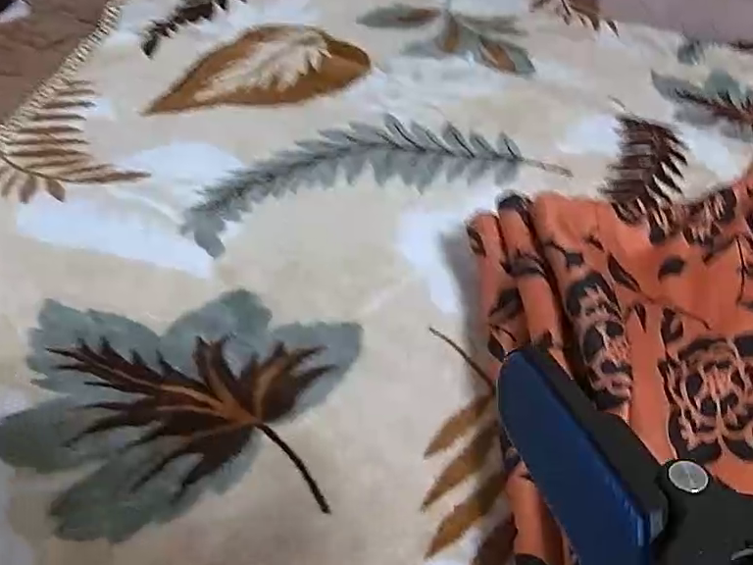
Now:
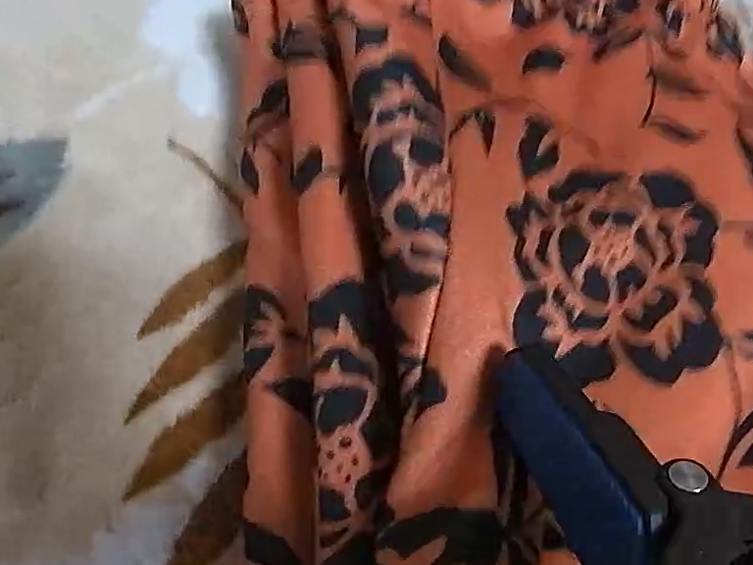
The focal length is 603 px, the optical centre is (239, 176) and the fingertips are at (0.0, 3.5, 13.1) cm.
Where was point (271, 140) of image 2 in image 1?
[507, 327]
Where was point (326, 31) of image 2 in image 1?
[540, 255]
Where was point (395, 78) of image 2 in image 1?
[592, 287]
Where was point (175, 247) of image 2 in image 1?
[442, 399]
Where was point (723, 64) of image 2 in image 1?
out of view
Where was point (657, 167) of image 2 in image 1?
[744, 331]
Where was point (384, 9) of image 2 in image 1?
[574, 238]
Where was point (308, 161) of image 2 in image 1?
[542, 339]
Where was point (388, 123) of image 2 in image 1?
[592, 314]
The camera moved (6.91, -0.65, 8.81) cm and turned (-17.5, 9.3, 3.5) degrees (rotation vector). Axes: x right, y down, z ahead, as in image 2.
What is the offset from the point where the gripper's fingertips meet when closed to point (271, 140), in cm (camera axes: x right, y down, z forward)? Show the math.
In image 1: (507, 327)
Lens distortion: too large to triangulate
Depth by eye ≈ 17.5 cm
Right of the camera = (x - centre x) × depth / focal length = (271 - 239) × 17.5 / 603 = 0.9 cm
Down from the camera = (y - centre y) × depth / focal length = (140 - 176) × 17.5 / 603 = -1.0 cm
From the fingertips = (right, down, depth) - fingertips = (0.9, -1.0, 17.5) - (0.0, 3.5, 13.1) = (0.9, -4.5, 4.4) cm
If I closed now, would that point be between the fingertips? no
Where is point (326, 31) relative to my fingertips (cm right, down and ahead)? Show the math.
In image 1: (540, 255)
Lens distortion: too large to triangulate
Depth by eye ≈ 17.8 cm
Right of the camera ≈ 2.7 cm
Down from the camera ≈ -4.4 cm
From the fingertips = (right, down, depth) - fingertips = (2.7, -4.4, 17.8) - (0.0, 3.5, 13.1) = (2.7, -7.9, 4.7) cm
If I closed now, would that point be between the fingertips? no
